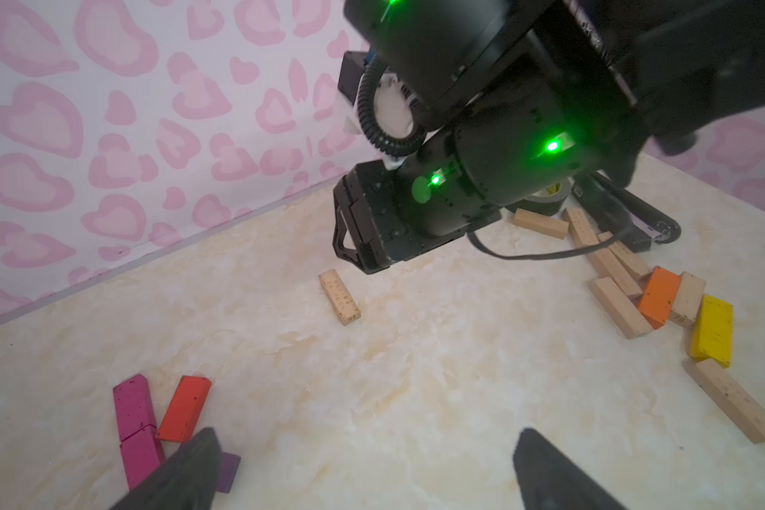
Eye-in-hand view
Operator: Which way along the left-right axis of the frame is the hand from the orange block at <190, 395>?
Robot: right
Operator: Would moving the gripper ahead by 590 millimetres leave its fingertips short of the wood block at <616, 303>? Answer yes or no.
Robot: no
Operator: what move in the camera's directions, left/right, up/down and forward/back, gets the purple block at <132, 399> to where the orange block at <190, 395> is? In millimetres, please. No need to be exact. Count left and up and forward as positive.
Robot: (-61, +4, +1)
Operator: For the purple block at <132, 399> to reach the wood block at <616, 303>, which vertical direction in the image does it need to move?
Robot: up
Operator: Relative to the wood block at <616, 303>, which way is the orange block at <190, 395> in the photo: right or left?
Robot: left
